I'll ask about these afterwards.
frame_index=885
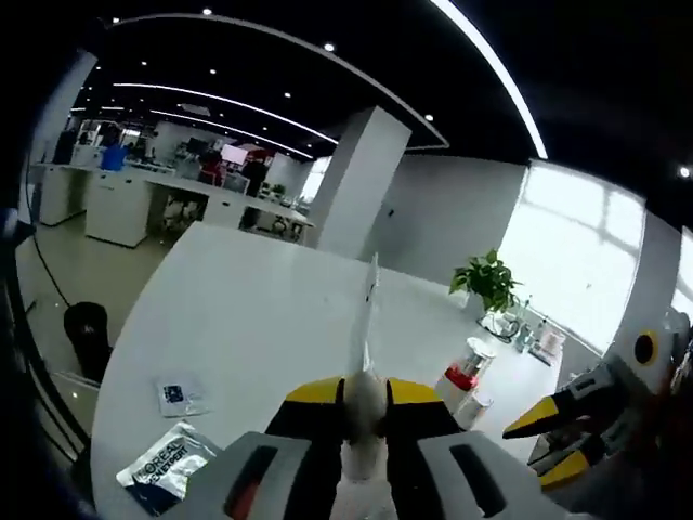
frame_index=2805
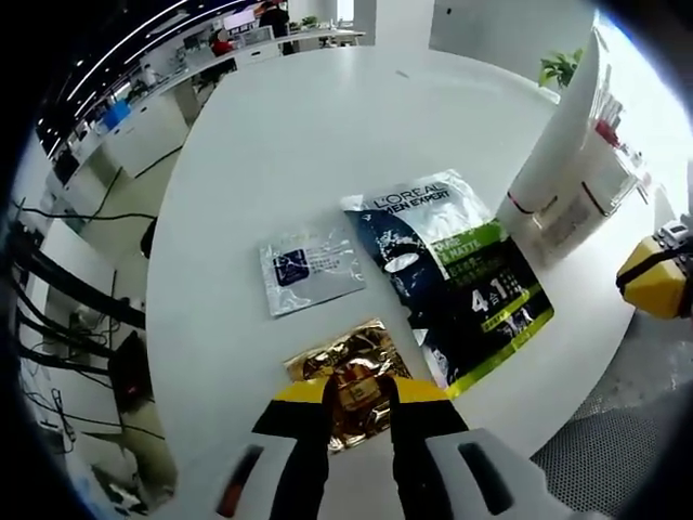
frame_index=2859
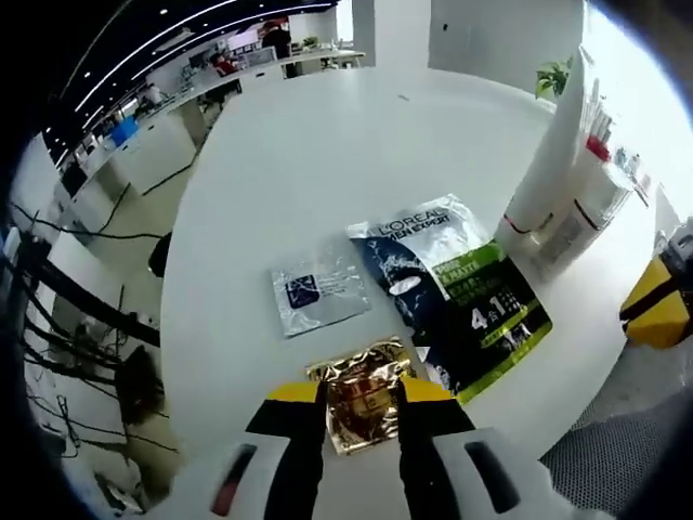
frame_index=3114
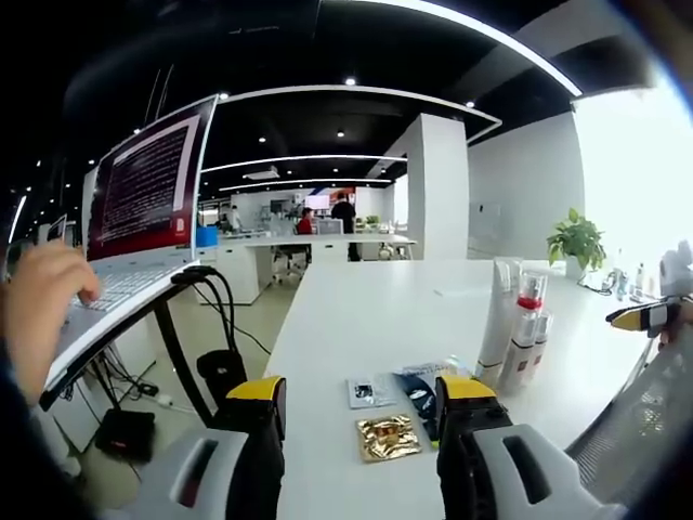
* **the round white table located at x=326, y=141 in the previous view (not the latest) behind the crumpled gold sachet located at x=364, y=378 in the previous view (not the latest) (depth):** 5.8 inches
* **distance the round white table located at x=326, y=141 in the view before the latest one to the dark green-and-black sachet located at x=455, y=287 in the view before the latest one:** 10.2 inches
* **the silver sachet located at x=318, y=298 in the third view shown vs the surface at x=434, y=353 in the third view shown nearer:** The surface at x=434, y=353 in the third view shown
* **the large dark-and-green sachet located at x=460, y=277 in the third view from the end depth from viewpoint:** 5.7 inches
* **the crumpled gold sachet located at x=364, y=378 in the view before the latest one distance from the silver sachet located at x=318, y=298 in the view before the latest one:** 2.5 inches
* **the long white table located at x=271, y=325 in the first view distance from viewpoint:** 15.6 inches
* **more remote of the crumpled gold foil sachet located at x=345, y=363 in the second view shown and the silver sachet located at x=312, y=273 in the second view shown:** The silver sachet
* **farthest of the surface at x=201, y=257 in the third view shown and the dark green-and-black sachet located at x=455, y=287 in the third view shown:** The surface at x=201, y=257 in the third view shown
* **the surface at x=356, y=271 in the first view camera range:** 41.6 inches
